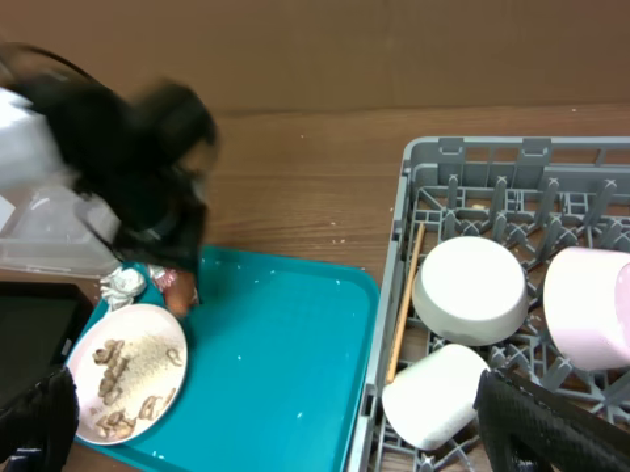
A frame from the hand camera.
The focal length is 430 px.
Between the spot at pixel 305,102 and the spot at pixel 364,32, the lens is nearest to the spot at pixel 364,32.
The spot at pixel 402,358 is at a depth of 50.5 centimeters.
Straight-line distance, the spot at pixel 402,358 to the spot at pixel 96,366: 41.1 centimeters.
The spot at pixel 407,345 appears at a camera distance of 51.3 centimeters.
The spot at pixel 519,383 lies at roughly 8.5 centimeters from the camera.
